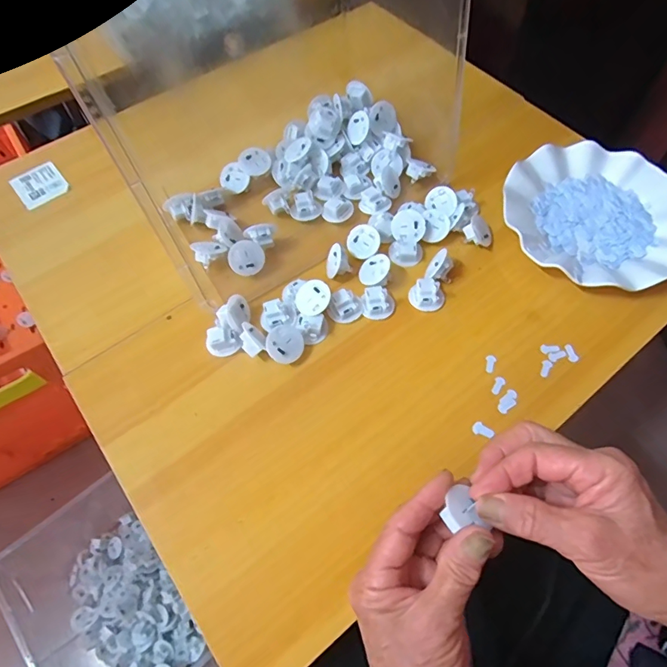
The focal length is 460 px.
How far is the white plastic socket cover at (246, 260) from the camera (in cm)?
43.2
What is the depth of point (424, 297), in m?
0.41
